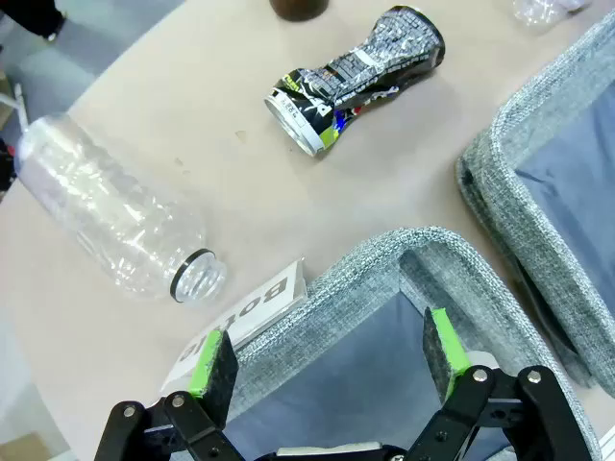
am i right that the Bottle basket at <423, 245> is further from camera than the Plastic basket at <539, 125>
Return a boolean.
False

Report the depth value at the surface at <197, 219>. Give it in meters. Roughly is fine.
0.27 meters, roughly.

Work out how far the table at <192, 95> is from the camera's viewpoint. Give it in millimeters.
Depth: 286 millimeters.

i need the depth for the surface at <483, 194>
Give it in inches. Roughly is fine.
Roughly 7 inches.

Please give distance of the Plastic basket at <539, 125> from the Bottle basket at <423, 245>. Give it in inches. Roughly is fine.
Roughly 6 inches in a straight line.

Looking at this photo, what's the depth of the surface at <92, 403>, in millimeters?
Approximately 273 millimeters.

